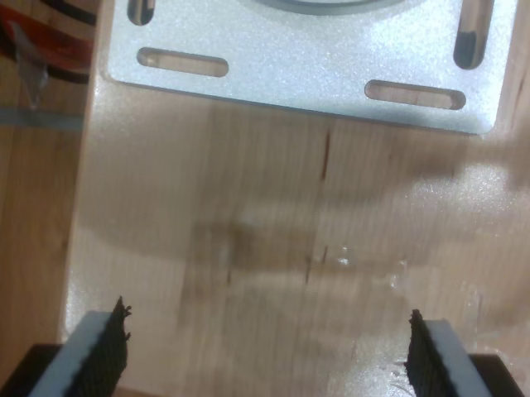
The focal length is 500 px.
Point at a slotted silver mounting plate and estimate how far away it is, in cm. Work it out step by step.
Location: (291, 59)
Opposite edges: (108, 66), (505, 66)
Size in pixels = 505 - 108 = 397 px
Physical size: about 12.8 cm
Distance from the camera = focal length * physical size / size in pixels = 500 * 12.8 / 397 = 16.1 cm
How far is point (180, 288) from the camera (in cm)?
17.9
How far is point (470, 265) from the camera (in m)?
0.17
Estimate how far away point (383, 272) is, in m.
0.17
